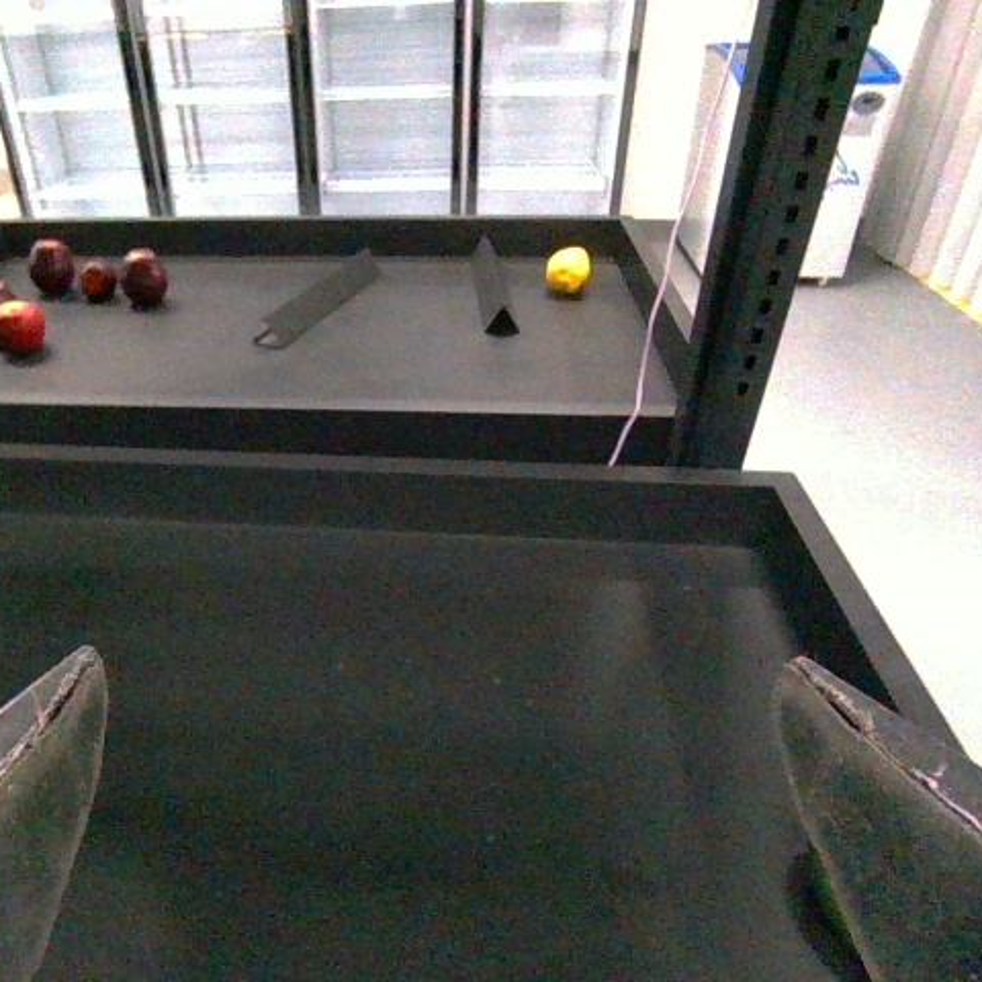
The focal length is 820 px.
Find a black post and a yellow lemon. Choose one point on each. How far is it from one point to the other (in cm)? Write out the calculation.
Black post: pixel (811, 41), depth ≈ 55.5 cm
Yellow lemon: pixel (569, 264), depth ≈ 128.0 cm
Offset across the image ≈ 5.6 cm
Depth offset = 128.0 - 55.5 = 72.5 cm
Distance = √(offset across the image² + depth offset²) = √(5.6² + 72.5²) = 72.7 cm
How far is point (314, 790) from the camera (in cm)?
54.4
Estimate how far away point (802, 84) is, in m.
0.568
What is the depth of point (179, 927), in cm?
46.6
